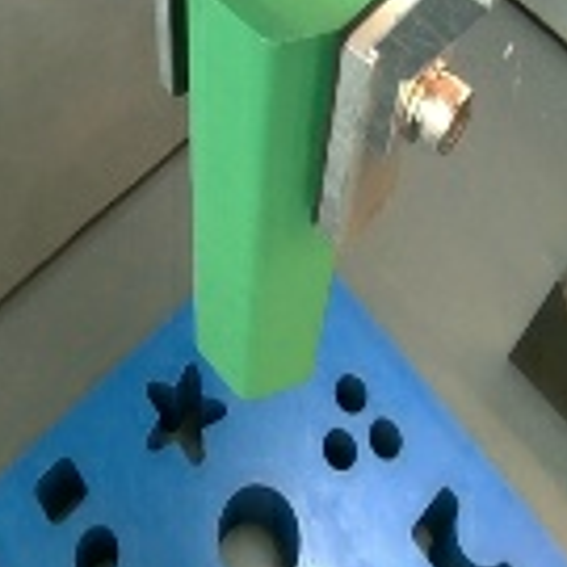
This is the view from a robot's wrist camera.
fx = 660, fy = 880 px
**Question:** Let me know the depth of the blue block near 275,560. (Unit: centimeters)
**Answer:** 38.2 centimeters, roughly.

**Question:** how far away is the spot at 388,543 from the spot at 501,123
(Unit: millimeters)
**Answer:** The distance is about 308 millimeters.

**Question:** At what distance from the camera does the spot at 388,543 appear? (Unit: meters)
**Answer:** 0.350 meters from the camera.

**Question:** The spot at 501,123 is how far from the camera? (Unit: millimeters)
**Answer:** 550 millimeters from the camera.

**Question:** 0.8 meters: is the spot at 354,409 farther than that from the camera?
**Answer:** No.

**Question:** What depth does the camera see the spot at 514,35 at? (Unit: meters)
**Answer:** It's about 0.595 meters away.

